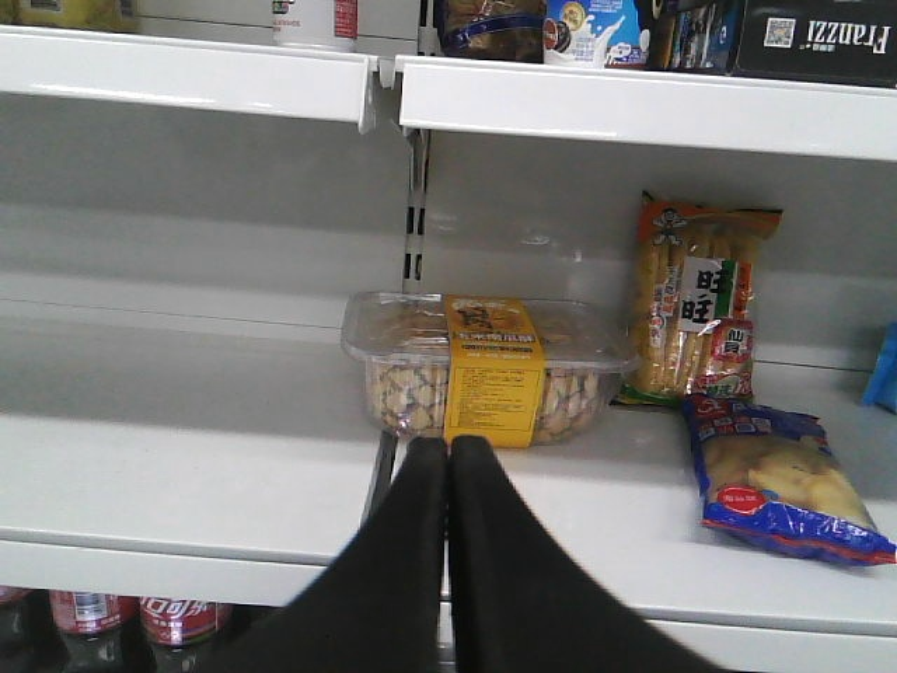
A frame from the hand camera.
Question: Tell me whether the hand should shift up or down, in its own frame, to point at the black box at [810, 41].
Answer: It's up in the gripper's frame.

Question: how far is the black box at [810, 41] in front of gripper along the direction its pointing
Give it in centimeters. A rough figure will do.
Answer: That'd be 25 centimeters.

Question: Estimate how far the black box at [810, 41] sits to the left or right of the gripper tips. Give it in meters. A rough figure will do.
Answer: Looks like 0.17 meters to the right.

